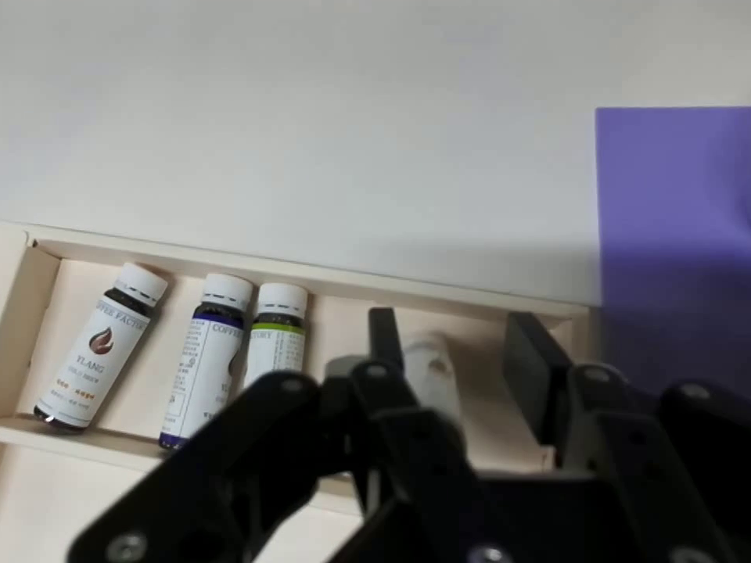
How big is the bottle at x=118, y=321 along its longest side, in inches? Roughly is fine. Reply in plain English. The physical length of the bottle at x=118, y=321 comes to roughly 3 inches.
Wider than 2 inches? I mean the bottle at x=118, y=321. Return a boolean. false
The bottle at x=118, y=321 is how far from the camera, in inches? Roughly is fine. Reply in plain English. From where the picture was taken, the bottle at x=118, y=321 is about 10 inches away.
